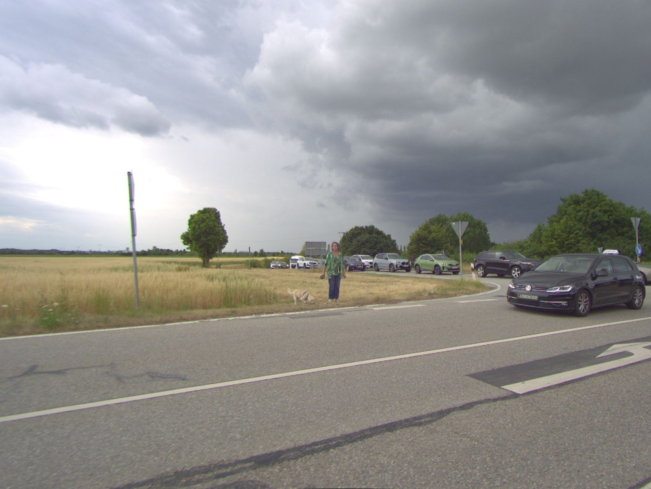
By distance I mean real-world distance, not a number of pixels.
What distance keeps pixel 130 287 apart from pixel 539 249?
161 feet

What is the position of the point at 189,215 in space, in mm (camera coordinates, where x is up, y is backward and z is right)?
(4303, -62959, -20791)

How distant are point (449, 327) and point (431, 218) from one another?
200ft

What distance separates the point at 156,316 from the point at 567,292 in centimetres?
909

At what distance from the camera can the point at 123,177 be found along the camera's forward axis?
8809 millimetres

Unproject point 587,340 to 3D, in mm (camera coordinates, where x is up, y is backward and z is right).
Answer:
(-1495, -6269, 4265)

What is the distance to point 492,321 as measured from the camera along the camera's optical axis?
7877 millimetres

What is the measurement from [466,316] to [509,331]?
1.42 m

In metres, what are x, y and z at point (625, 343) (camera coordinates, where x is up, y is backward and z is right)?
(-1.52, -6.09, 4.78)

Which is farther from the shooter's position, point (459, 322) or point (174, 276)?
point (174, 276)

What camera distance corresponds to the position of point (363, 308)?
9413mm

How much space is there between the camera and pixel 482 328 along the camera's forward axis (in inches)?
282

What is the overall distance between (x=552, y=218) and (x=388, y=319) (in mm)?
52054

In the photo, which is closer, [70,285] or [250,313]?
[250,313]

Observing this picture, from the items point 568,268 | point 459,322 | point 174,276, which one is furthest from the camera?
point 174,276

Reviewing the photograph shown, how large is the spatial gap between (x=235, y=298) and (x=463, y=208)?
5429 cm

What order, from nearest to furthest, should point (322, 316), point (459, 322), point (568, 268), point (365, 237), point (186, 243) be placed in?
point (459, 322) < point (322, 316) < point (568, 268) < point (186, 243) < point (365, 237)

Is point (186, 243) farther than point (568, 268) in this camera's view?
Yes

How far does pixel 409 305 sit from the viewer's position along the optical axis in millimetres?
9920

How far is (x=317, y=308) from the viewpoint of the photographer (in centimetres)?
941

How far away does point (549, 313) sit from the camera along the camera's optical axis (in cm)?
876

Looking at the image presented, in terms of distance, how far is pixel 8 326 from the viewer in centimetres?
693

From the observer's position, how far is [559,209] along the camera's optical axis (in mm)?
52192
